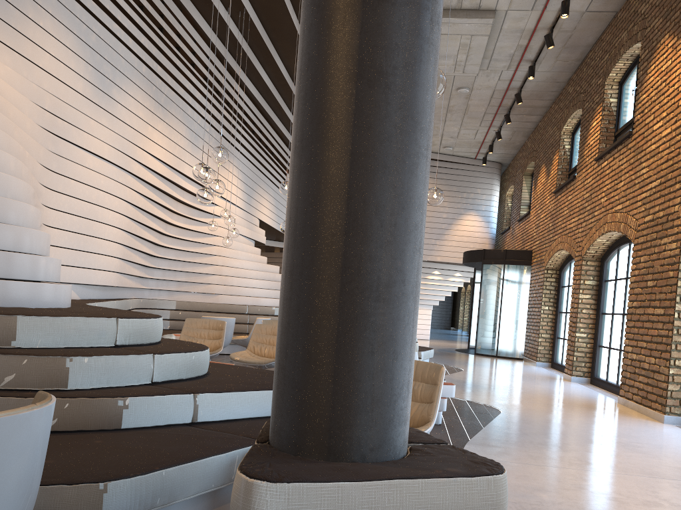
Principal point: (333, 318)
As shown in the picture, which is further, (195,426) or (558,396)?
(558,396)

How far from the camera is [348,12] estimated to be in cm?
140

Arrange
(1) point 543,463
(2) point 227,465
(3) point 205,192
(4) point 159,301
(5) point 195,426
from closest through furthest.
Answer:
(2) point 227,465 → (5) point 195,426 → (1) point 543,463 → (3) point 205,192 → (4) point 159,301

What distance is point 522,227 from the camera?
16318 mm

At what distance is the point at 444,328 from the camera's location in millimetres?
35982

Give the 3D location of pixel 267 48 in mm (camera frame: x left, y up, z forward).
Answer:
(1196, 4892, 10625)

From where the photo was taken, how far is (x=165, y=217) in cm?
905

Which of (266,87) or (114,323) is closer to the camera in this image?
(114,323)

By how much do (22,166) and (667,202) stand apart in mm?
6952

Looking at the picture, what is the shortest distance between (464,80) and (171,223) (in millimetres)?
7366

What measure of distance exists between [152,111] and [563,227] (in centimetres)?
824

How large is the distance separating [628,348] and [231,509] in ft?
25.8

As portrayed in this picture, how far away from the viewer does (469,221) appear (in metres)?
19.3

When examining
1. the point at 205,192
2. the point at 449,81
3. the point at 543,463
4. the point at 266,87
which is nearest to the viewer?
the point at 543,463

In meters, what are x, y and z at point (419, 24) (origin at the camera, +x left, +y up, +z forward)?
(-0.21, 0.72, 1.43)

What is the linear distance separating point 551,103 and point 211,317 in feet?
33.0

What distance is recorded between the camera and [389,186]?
141 cm

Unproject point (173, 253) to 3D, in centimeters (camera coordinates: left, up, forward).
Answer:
(276, 113, 1014)

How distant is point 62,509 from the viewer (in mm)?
2096

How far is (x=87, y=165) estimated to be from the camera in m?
6.35

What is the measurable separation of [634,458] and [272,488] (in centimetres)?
451

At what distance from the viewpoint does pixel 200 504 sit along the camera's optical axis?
2665mm

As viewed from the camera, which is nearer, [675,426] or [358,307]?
[358,307]
